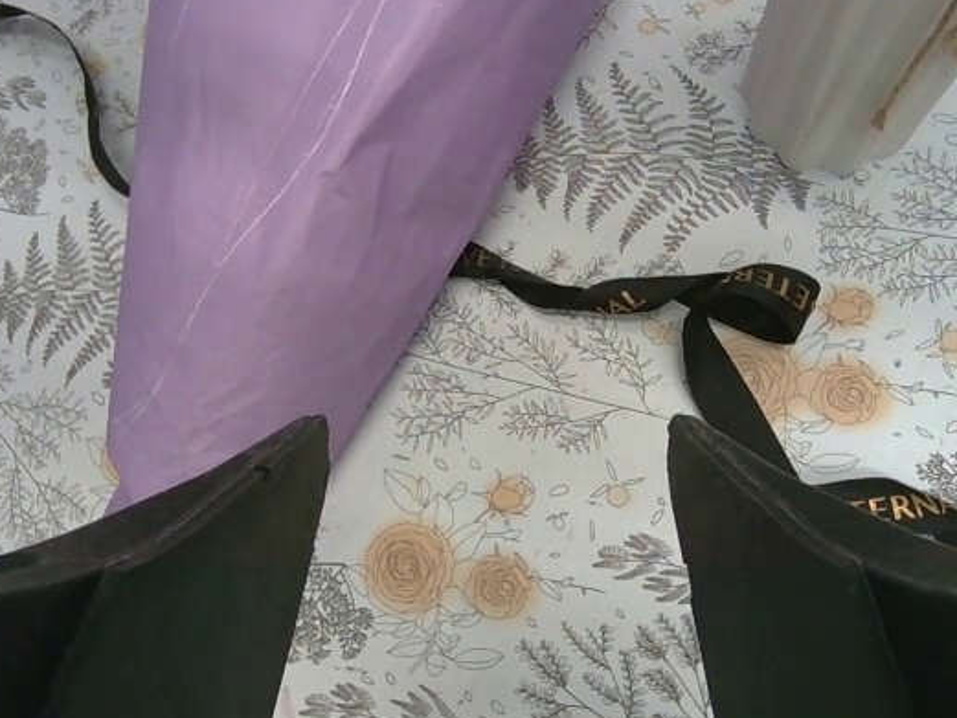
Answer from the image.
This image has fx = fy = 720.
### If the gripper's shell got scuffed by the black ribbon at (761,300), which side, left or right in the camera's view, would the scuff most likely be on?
right

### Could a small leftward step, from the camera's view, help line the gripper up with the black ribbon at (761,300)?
no

